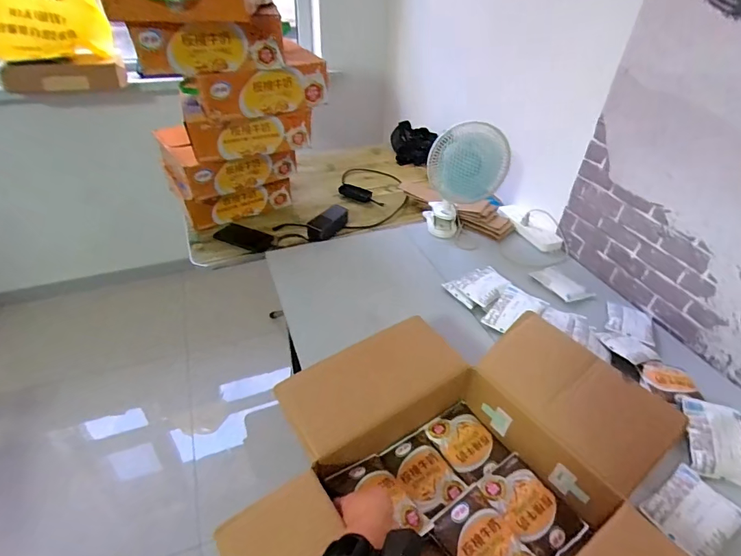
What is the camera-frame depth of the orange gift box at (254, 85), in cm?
106.0
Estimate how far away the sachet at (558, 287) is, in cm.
105.9
